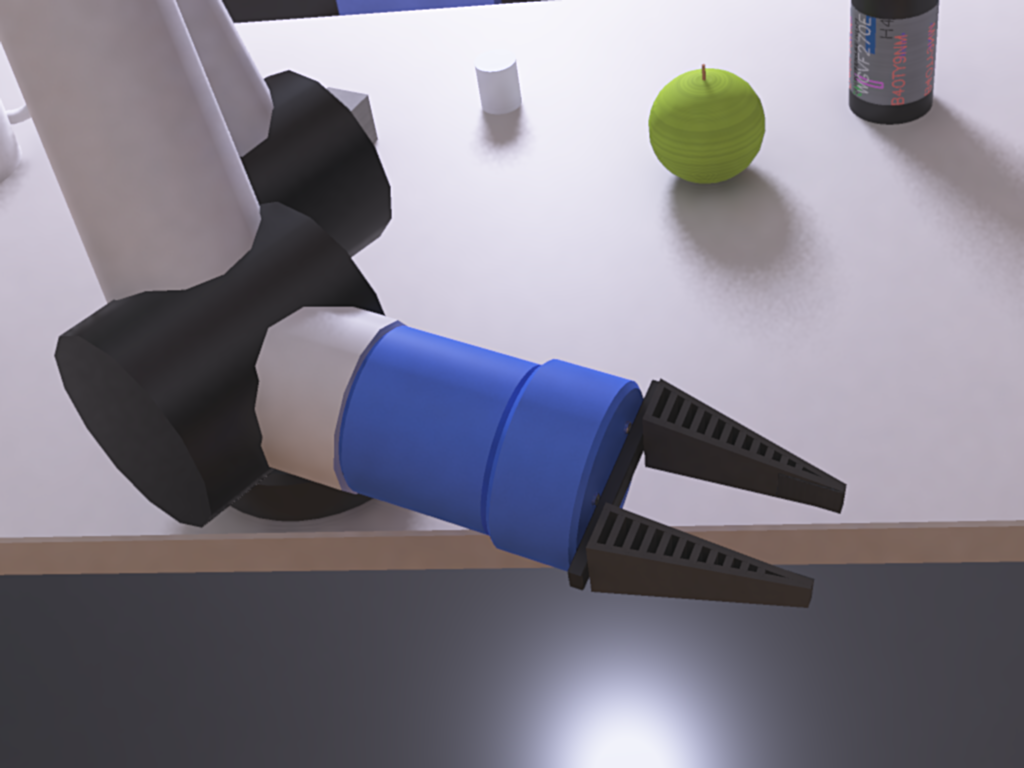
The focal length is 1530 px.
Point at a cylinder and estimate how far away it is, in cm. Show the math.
Position in the image: (498, 81)
Edge pixels: (493, 49), (503, 113)
Size in the image = sqrt((503 - 493)^2 + (113 - 49)^2) = 65 px
Real size ≈ 4.4 cm
Depth = focal length * real size / size in the image = 1530 * 4.4 / 65 = 103.6 cm
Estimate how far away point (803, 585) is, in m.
0.548
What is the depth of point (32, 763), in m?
1.554
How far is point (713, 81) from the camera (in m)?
0.932
